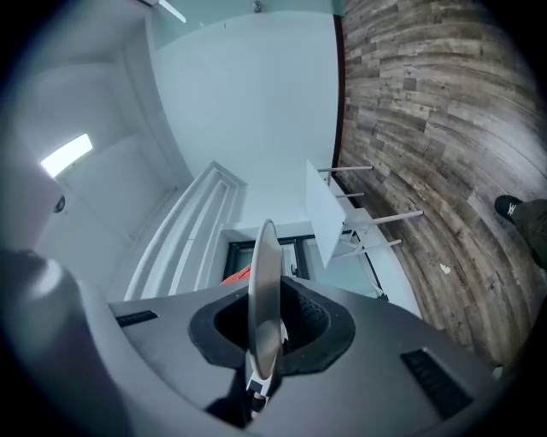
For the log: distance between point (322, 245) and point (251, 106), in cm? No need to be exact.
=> 178 centimetres
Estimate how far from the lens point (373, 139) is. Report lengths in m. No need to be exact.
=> 1.01 metres
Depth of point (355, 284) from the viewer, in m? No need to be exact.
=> 1.14 metres
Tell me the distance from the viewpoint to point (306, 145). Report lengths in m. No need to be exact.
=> 1.73 metres
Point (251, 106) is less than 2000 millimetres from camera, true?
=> yes
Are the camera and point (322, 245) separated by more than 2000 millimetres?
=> no
